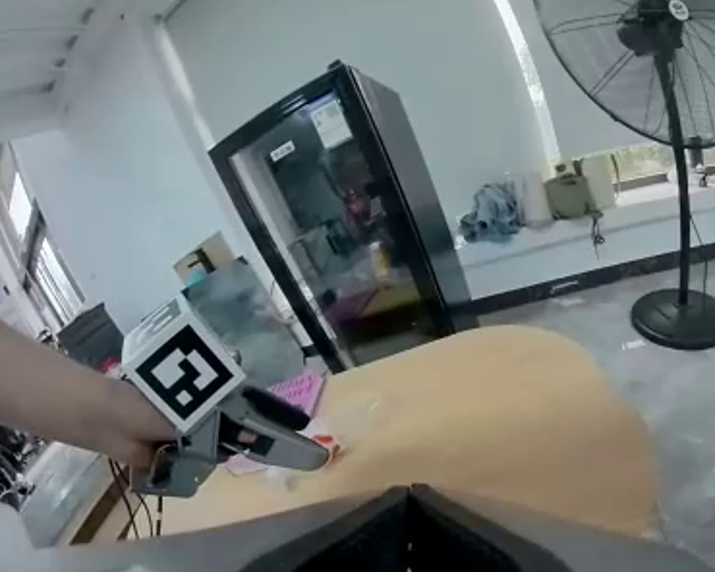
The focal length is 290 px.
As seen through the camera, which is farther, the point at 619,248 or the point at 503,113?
the point at 503,113

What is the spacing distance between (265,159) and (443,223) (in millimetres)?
550

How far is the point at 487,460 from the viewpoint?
0.286 meters

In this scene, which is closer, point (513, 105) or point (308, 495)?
point (308, 495)

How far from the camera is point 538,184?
1.113 metres

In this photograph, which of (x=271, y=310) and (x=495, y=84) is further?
(x=271, y=310)

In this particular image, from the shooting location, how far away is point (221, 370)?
0.209 meters

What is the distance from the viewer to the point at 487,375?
0.420 m

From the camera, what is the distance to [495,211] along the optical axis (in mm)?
1238

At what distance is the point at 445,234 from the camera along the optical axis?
3.001 feet

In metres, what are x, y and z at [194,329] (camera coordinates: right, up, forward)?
(-0.118, -0.027, 0.202)

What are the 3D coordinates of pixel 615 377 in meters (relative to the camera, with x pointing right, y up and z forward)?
(0.821, -0.264, 0.684)

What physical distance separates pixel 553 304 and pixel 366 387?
3.716 feet

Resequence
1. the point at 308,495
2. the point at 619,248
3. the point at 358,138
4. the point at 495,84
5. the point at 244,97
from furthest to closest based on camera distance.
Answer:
the point at 244,97 > the point at 495,84 > the point at 619,248 > the point at 358,138 > the point at 308,495

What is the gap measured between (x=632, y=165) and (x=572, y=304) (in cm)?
83.4

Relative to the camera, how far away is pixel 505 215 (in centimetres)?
121.0

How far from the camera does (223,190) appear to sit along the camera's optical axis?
1.734m

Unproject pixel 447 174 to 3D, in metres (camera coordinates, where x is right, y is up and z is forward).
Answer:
(0.435, 0.576, 1.437)

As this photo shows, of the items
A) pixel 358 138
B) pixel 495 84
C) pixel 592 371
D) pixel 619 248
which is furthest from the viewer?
pixel 495 84

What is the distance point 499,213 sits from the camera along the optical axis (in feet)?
4.025

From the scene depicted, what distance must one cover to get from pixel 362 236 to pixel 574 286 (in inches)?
45.24

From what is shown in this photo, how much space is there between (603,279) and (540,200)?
0.516 metres

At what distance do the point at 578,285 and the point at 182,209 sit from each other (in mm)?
2284
